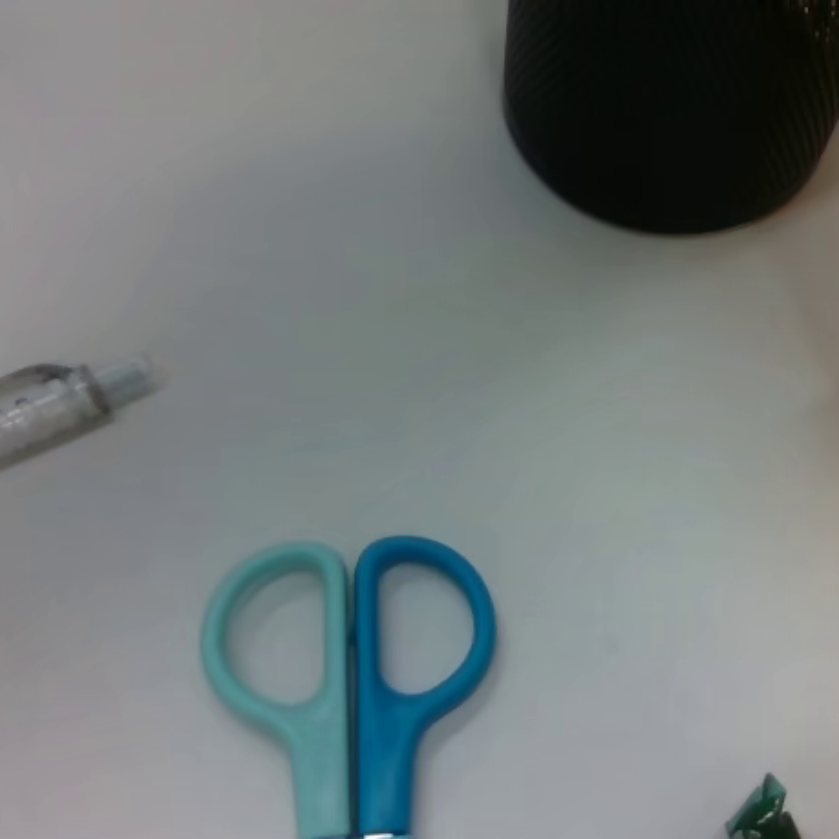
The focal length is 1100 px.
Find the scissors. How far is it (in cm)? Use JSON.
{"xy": [350, 697], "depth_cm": 20.4}
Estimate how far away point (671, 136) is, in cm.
22.9
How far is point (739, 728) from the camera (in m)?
0.208
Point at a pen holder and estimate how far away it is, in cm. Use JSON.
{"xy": [691, 90], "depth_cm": 21.9}
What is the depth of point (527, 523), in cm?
22.3
